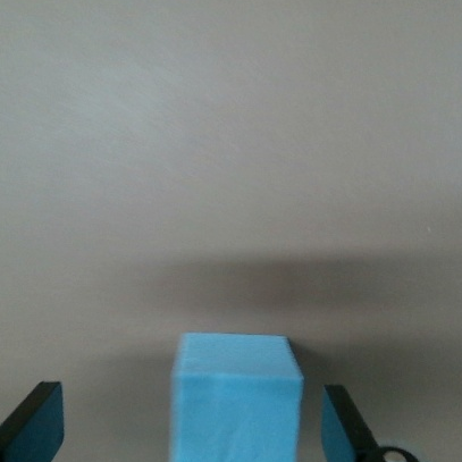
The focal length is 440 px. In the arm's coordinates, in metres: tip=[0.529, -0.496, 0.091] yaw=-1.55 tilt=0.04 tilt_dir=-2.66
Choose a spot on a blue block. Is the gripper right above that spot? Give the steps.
Blue block: pixel (233, 421)
Where the gripper would land: (195, 376)
Gap right in the picture ≈ 0.015 m
Gap up in the picture ≈ -0.018 m
Picture right, in the arm's axes = (cos(yaw), sin(yaw)) = (cos(-1.55), sin(-1.55)) = (0.021, -1.000)
Picture up, in the arm's axes = (-sin(yaw), cos(yaw)) = (1.000, 0.021)
Move = gap right · picture right + gap up · picture up = 0.015 · (0.021, -1.000) + (-0.018) · (1.000, 0.021) = (-0.018, -0.015) m
Goal = tip + move = (0.529, -0.496) + (-0.018, -0.015) = (0.511, -0.511) m
Length of the move = √((-0.018)² + (-0.015)²) = 0.023 m
Lined up (within 0.02 m)? 0.023 ≥ 0.02, so no
